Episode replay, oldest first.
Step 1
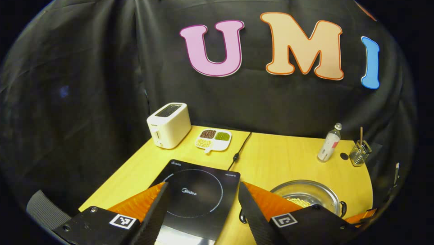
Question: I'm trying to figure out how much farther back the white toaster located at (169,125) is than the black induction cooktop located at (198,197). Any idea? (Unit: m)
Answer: about 0.216 m

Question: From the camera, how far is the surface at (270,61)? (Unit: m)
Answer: about 0.483 m

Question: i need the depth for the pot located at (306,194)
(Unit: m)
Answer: about 0.329 m

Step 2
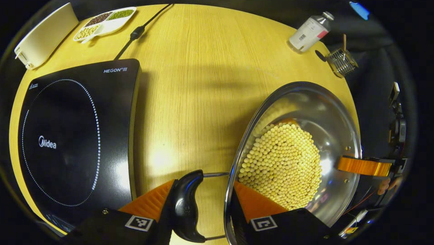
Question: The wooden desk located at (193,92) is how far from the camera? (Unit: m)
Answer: about 0.205 m

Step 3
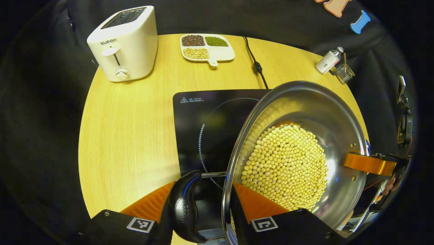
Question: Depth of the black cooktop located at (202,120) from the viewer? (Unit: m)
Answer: about 0.243 m

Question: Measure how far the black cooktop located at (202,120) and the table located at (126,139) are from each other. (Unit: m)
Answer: about 0.151 m

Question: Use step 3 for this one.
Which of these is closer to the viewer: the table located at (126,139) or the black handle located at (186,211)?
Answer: the black handle

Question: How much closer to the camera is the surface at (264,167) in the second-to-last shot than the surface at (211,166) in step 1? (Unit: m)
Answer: 0.341 m

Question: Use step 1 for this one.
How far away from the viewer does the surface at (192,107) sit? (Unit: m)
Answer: about 0.721 m

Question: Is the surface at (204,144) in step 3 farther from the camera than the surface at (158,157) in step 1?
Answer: no

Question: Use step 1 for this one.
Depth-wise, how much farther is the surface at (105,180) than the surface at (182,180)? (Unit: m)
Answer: about 0.120 m

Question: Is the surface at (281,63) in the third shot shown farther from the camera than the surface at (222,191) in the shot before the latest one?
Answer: yes

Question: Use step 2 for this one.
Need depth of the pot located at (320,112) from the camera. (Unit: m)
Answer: about 0.175 m

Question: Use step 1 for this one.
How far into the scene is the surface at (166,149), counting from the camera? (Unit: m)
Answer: about 0.609 m

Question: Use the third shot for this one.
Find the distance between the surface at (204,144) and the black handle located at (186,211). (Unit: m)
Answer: about 0.144 m

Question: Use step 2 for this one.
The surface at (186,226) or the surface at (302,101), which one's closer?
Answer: the surface at (186,226)

